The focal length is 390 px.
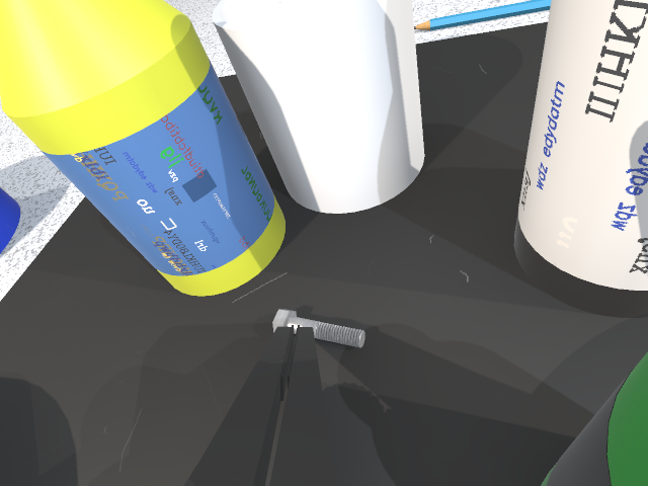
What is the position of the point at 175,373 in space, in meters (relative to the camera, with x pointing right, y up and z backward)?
(-0.055, -0.048, -0.144)

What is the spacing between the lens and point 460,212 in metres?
0.16

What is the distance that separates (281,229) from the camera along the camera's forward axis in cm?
17.3

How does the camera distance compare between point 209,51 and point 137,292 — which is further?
point 209,51

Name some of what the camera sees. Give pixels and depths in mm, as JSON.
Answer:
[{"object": "pencil", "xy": [485, 14], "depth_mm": 253}, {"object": "bolt", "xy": [320, 329], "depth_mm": 132}, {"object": "mug", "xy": [331, 94], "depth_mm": 132}, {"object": "bottle", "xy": [142, 134], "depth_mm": 109}]

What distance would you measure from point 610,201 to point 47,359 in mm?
206

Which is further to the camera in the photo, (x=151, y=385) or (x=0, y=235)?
(x=0, y=235)

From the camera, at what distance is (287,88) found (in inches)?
5.21

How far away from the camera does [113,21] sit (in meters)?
0.10

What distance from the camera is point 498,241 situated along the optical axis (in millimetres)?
144

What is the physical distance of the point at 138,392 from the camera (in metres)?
0.14

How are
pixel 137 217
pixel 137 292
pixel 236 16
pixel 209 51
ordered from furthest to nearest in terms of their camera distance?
pixel 209 51 > pixel 137 292 > pixel 236 16 > pixel 137 217

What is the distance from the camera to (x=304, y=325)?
0.13 meters

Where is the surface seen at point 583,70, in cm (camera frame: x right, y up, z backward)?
(5.1, 3.4, -7.7)

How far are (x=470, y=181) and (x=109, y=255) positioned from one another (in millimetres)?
178

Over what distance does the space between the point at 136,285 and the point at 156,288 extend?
0.040ft

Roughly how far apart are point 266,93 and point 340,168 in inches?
1.56

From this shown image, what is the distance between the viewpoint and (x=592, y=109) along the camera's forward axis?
7.9cm
